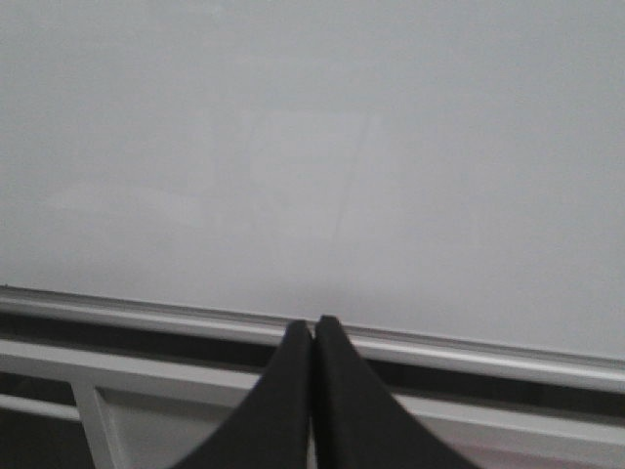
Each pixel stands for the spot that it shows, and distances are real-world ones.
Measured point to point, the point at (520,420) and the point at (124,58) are 0.297 m apart.
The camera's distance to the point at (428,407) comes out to 0.296 m.
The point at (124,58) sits 0.243 m from the camera.
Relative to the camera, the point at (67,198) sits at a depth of 0.285 m.
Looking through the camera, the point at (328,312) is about 0.282 m away.
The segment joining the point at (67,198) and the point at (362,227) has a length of 0.175 m.
